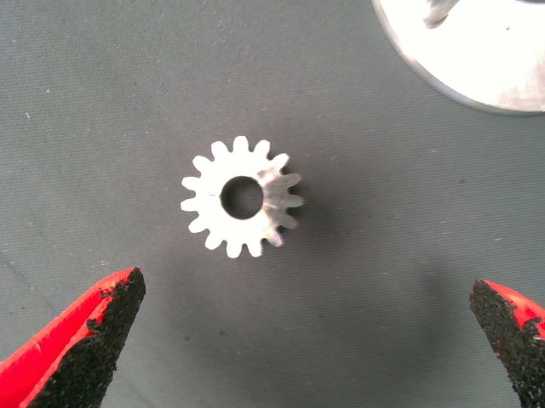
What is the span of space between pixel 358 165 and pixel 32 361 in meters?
0.121

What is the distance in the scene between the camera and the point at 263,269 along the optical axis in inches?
5.44

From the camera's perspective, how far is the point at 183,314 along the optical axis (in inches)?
5.41

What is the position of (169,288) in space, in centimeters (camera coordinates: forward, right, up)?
(13.7, -4.5, -3.4)

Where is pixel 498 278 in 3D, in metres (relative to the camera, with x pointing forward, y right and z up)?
(0.144, 0.097, -0.031)

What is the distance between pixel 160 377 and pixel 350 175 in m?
0.116

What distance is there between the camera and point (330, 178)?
13.9 cm

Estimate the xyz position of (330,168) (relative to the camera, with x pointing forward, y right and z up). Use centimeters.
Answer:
(13.8, 2.2, 1.6)

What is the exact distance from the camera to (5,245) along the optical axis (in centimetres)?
13.4

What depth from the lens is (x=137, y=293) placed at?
93mm

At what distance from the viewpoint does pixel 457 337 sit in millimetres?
143

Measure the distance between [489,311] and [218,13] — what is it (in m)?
0.143

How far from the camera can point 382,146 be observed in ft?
0.458

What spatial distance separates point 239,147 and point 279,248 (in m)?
0.044

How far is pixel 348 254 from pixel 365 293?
18 mm

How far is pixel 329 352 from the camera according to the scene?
0.462 ft

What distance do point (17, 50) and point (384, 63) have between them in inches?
5.90

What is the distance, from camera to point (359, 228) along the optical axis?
0.459 feet
